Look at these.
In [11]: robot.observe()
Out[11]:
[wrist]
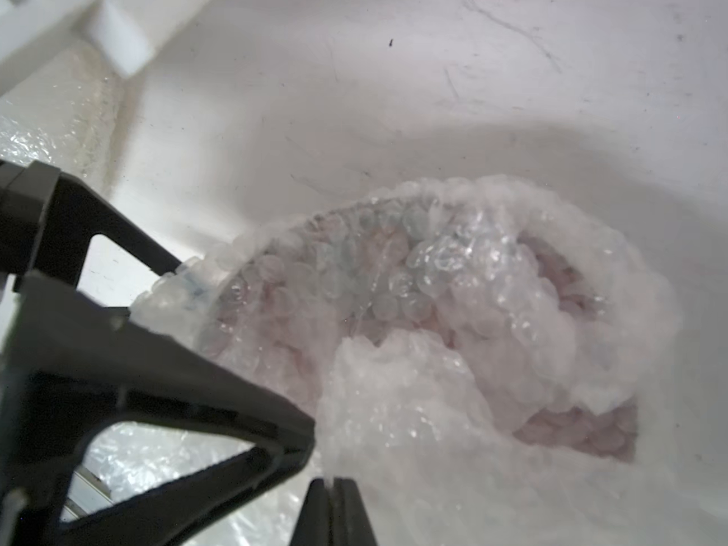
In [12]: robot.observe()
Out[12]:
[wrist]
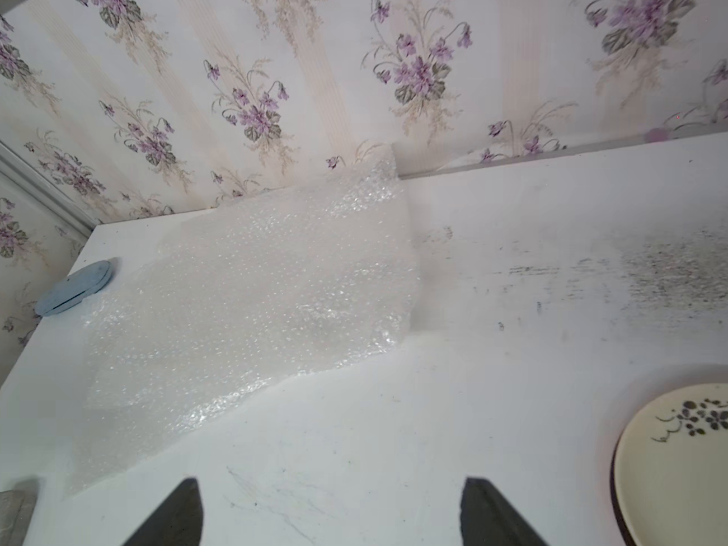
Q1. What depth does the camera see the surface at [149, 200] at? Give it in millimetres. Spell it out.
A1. six hundred ninety-seven millimetres

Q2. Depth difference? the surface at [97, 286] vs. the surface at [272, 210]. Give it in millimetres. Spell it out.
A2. one hundred millimetres

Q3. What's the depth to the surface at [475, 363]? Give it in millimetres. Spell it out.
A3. three hundred eighty millimetres

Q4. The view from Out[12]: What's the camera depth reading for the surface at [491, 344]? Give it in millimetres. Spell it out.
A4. three hundred eighty-six millimetres

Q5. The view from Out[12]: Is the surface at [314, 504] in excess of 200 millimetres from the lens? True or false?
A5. true

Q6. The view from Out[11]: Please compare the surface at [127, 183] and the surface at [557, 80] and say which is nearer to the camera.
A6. the surface at [557, 80]

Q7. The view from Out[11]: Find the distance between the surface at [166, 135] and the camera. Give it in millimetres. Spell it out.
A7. two hundred twenty-two millimetres

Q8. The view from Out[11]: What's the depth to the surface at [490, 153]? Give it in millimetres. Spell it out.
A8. one hundred seventy-two millimetres

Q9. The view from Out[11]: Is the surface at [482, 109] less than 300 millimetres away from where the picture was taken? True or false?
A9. true

